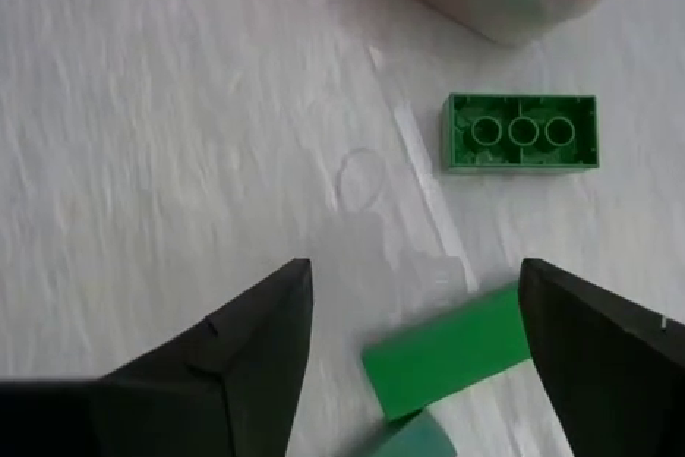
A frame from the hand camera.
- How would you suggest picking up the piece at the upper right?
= Grip it gently across its two long sides.
- To line the tool tip up with the long green block seen at (451, 350), do you move up or down in the image?
= down
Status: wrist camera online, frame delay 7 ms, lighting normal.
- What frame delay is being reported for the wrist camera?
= The reported frame delay is 7 ms.
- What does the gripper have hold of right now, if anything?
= It doesn't seem to be holding anything, as its black jaws are wide apart.
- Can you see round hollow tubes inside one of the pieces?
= Yes, the piece at the upper right has three round tubes inside it.
